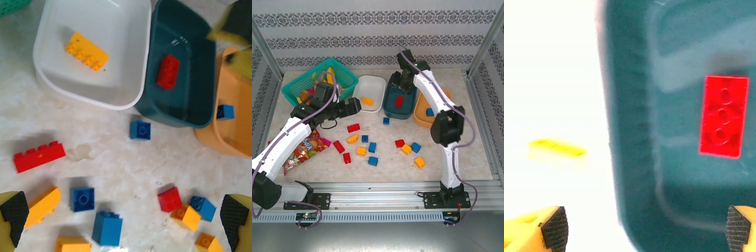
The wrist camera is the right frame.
The depth at the dark teal tub at (633, 91) is 23.1 centimetres.
The longest side of the red brick at (723, 117) is approximately 6.6 centimetres.
The camera's distance to the red brick at (723, 117) comes out to 21.4 centimetres.
The width across the red brick at (723, 117) works out to 3.4 centimetres.
From the red brick at (723, 117) to the dark teal tub at (633, 91) it is 7.9 centimetres.
